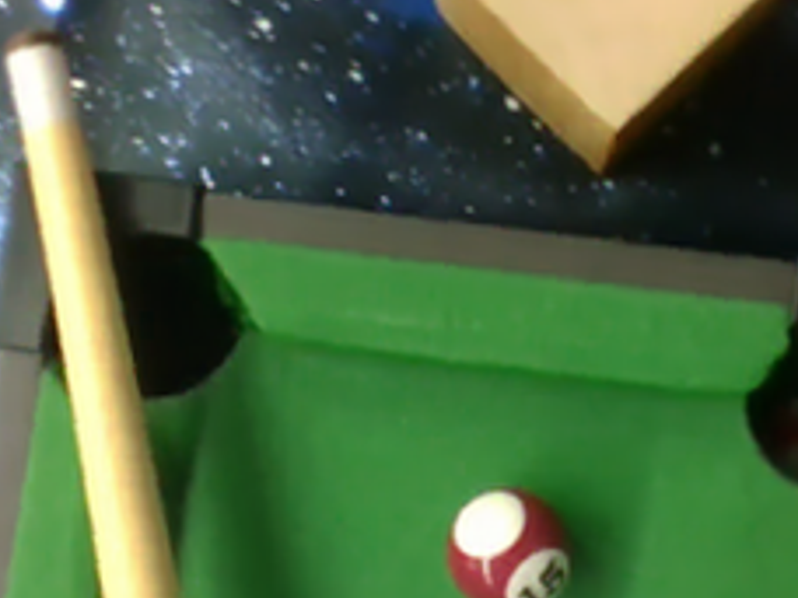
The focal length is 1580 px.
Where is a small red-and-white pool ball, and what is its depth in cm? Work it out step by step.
Location: (516, 554)
Edges: (449, 552), (565, 552)
Size in pixels = 565 - 449 = 116 px
Actual size ≈ 2.2 cm
Depth = focal length · actual size / size in pixels = 1580 · 2.2 / 116 = 30.0 cm
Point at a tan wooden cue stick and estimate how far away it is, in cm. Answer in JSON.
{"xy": [103, 470], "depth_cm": 29.9}
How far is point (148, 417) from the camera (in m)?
0.330
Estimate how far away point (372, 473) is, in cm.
32.7
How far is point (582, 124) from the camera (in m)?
0.349
